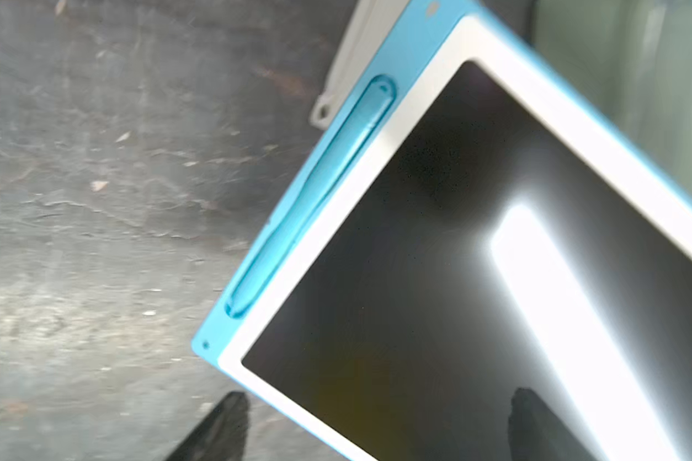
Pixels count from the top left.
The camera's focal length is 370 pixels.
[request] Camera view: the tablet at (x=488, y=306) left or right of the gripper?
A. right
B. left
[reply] A
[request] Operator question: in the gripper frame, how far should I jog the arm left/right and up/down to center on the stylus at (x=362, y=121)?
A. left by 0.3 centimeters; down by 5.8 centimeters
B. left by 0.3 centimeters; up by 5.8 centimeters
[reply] B
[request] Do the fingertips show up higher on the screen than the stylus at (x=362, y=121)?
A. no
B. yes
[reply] A
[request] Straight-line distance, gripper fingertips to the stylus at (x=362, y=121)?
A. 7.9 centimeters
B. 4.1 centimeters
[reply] A
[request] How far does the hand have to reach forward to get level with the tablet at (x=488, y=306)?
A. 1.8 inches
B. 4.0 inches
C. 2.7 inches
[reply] A
